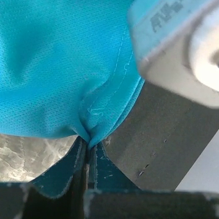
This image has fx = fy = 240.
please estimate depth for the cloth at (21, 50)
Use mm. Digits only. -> 134
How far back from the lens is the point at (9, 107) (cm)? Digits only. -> 13.5
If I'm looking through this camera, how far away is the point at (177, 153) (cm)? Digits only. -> 22.8
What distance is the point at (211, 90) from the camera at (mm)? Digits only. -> 67
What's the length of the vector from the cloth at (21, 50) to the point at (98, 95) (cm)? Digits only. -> 5.2
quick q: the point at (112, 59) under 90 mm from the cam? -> No.
